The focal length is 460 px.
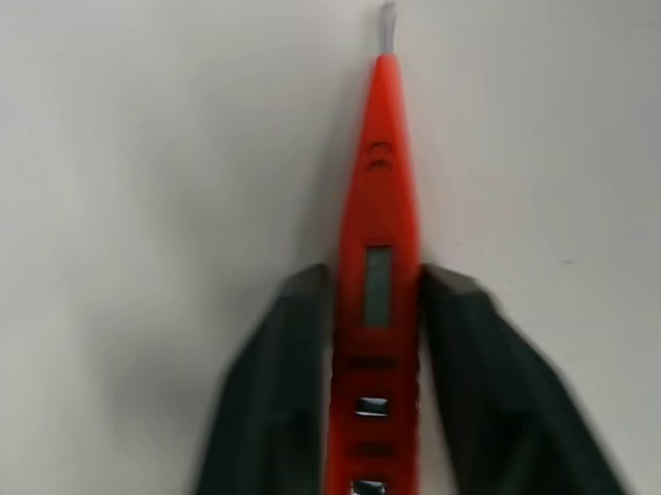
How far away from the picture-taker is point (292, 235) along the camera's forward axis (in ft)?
0.352

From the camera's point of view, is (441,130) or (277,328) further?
(441,130)

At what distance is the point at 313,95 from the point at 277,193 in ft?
0.078

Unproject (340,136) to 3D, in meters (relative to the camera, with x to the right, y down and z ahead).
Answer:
(0.002, -0.025, 0.105)

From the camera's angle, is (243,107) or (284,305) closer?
(284,305)

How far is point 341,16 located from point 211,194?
5.0 centimetres

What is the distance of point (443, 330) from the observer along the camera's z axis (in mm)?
79

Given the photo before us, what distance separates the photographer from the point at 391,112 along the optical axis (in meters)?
0.091

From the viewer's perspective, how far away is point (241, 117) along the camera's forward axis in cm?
10.6

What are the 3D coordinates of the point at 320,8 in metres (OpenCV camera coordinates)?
(-0.002, -0.054, 0.103)

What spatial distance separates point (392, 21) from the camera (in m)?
0.103

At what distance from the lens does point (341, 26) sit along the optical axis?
0.102m

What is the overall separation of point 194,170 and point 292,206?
0.080 ft

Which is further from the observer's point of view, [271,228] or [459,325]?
[271,228]

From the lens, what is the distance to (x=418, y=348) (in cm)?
9.0

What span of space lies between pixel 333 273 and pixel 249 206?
0.082 feet

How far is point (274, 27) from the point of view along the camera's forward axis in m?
0.104

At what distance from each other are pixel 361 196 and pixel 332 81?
0.031 m

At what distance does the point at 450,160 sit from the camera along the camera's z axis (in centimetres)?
10.4

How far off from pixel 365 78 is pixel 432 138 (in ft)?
0.066

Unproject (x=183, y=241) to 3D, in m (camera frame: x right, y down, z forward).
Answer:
(-0.035, -0.001, 0.108)
